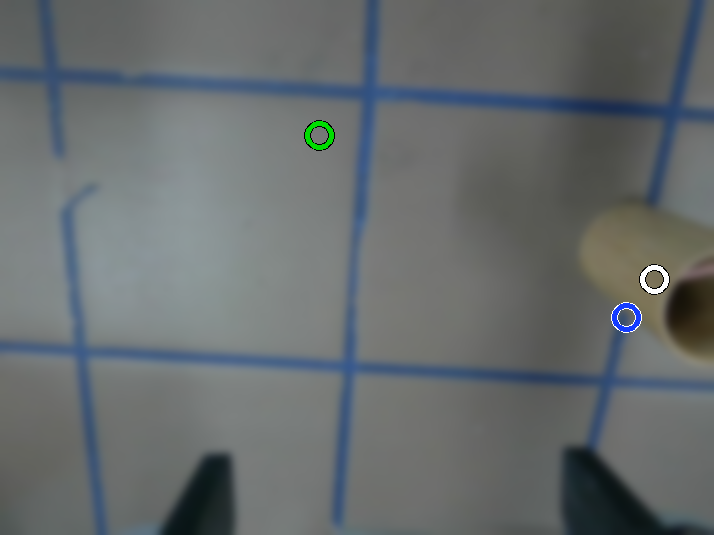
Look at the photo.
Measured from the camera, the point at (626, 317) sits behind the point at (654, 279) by 12.9 cm.
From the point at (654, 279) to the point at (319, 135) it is 25.9 cm.
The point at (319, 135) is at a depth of 42.6 cm.
